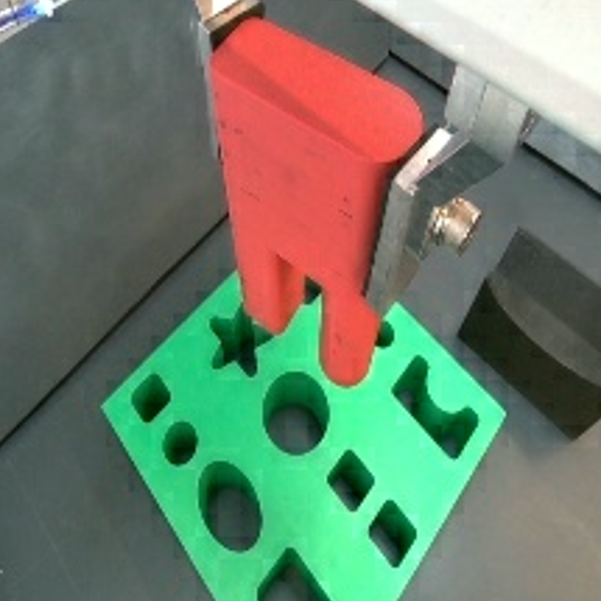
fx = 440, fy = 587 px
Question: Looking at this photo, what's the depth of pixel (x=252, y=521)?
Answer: Approx. 36 centimetres.

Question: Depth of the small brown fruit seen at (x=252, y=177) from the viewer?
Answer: I can't see the small brown fruit here.

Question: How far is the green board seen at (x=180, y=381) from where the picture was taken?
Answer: Approx. 35 centimetres.

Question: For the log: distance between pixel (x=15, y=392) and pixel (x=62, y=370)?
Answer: Approx. 4 centimetres.

